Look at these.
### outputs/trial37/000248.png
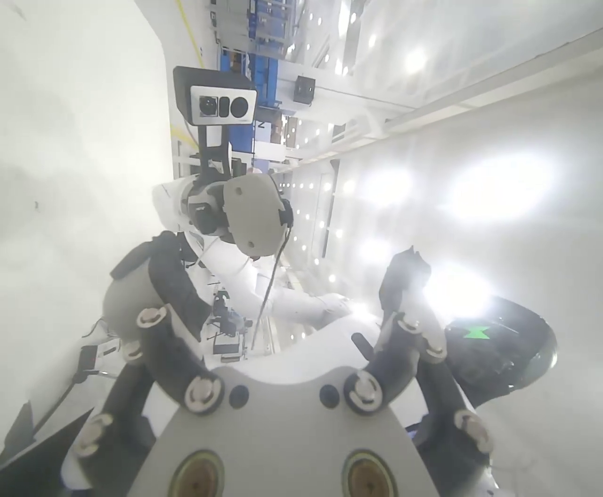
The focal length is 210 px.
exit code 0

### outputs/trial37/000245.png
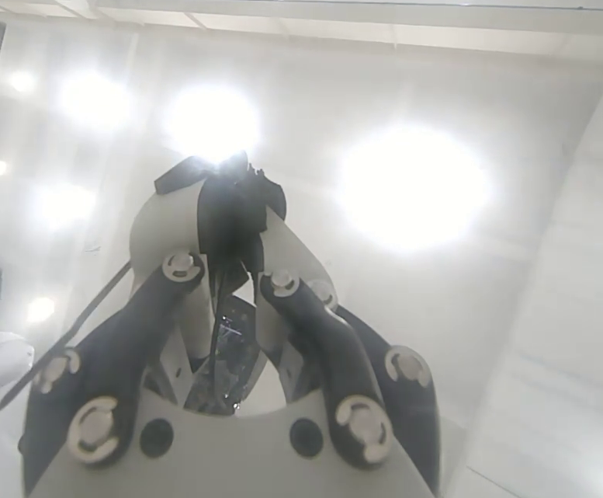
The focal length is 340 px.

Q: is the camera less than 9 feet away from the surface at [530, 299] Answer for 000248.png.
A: yep
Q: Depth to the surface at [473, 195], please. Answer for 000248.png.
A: approximately 7.0 feet
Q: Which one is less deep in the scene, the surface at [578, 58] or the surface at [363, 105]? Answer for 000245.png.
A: the surface at [578, 58]
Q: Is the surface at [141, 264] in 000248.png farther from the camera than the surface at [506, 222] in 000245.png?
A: nope
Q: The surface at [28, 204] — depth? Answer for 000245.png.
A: approximately 12.9 feet
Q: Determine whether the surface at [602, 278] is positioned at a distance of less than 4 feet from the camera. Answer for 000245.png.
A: nope
